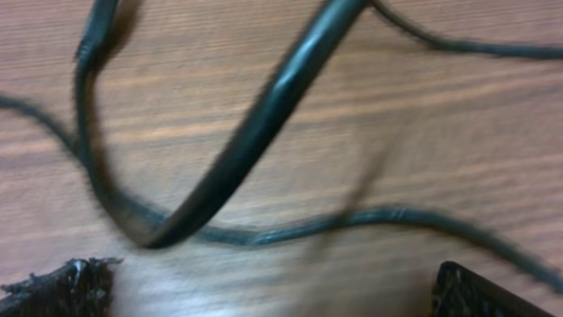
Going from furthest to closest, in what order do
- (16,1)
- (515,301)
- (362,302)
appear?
(16,1), (362,302), (515,301)

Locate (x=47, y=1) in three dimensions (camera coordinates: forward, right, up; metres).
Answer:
(0.145, -0.104, 0.070)

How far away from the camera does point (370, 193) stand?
0.108 meters

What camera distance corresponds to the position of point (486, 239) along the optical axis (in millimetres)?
103

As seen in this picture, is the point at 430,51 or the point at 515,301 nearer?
the point at 515,301

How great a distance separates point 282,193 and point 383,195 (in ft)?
0.105

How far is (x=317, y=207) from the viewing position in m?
0.106

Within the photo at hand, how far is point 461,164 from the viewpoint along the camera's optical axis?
11.3 cm

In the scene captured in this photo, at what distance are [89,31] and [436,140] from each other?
0.138 m

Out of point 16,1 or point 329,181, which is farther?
point 16,1

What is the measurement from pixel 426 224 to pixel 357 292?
0.098 ft

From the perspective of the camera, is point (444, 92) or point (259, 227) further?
point (444, 92)

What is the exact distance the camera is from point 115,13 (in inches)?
5.43

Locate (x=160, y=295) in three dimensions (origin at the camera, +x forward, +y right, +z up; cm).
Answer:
(9.4, -3.4, -3.8)

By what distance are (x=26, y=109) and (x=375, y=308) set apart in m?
0.136

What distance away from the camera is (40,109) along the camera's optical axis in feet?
0.394

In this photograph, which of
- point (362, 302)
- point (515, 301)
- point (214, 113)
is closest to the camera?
point (515, 301)

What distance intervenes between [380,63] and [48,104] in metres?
0.126

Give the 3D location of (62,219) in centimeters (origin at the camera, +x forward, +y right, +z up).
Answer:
(10.3, -6.8, -1.9)

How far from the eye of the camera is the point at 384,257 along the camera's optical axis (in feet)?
0.327

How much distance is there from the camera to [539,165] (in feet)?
0.372

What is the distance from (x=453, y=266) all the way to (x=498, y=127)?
5.7 cm

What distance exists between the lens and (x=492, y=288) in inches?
3.06
